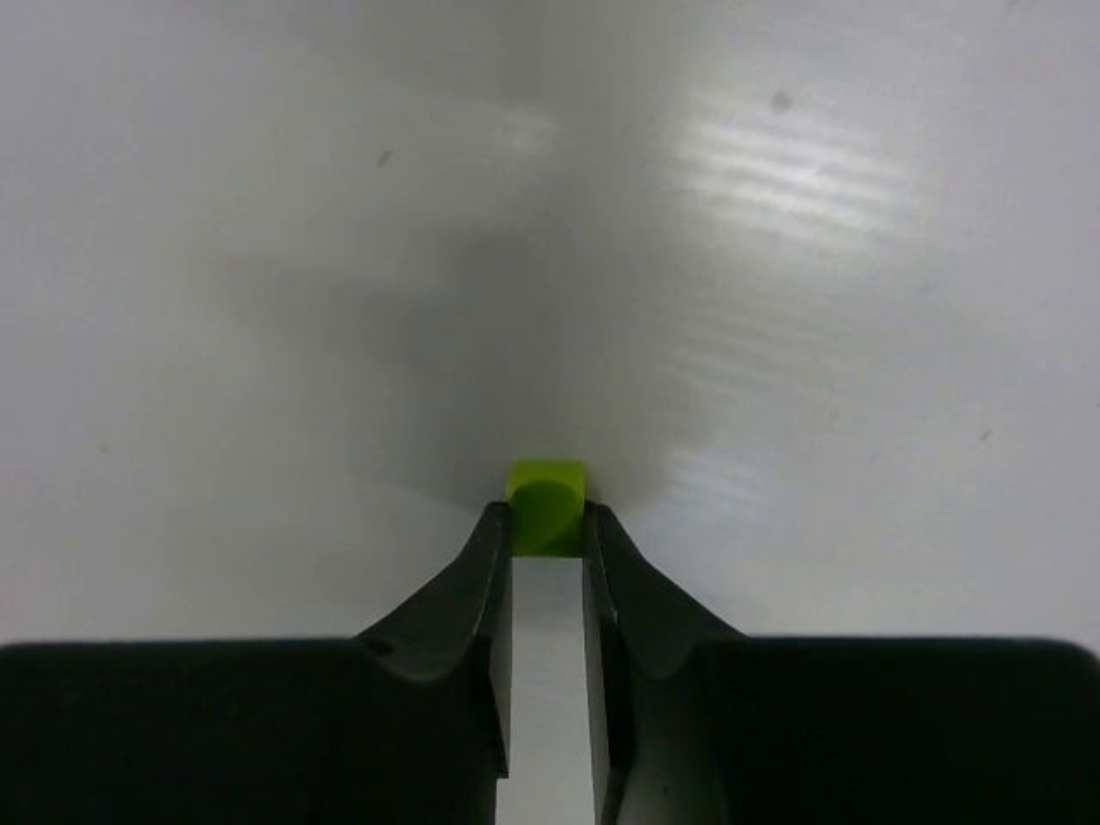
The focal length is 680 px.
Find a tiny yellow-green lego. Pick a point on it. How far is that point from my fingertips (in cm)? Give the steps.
Where the fingertips would meet: pixel (549, 519), depth ≈ 14.9 cm
Tiny yellow-green lego: pixel (543, 488), depth ≈ 13.8 cm
Forward = object depth - fingertip depth = 13.8 - 14.9 = -1.1 cm
Right of the fingertips ≈ -0.1 cm
Down from the fingertips ≈ -0.8 cm
Total distance = √(forward² + right² + down²) = √((-1.1)² + (-0.1)² + (-0.8)²) = 1.4 cm
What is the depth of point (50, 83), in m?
0.118
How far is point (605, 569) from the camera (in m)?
0.103
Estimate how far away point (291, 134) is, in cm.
12.0
